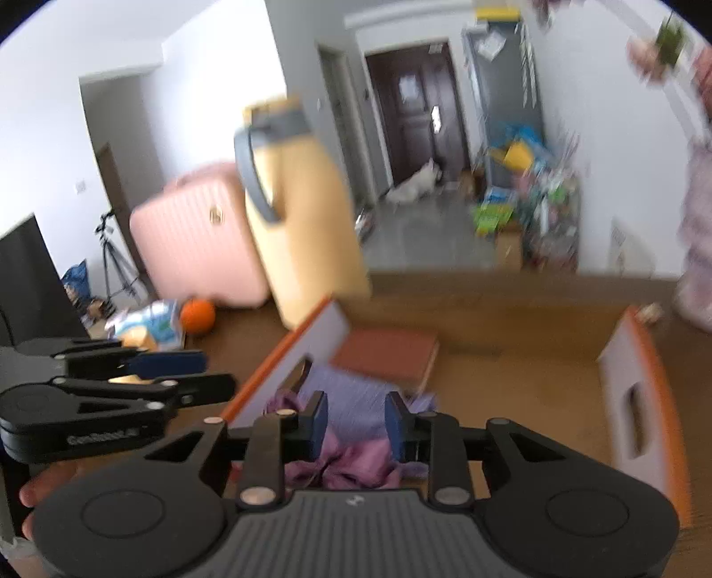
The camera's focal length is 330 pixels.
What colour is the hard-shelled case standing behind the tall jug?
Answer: The case is pink.
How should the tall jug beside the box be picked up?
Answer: Grip it firmly by its grey handle and keep it upright in case there is liquid inside.
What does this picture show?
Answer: A black gripper faces an open box holding crumpled cloths on a table, with a tall jug, a case and a small round orange item nearby and a cluttered room behind.
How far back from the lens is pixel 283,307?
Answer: 46.2 cm
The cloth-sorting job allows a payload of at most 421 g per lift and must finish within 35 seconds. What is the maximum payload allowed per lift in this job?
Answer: The maximum payload per lift is 421 g.
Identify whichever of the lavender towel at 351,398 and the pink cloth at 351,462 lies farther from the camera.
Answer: The lavender towel
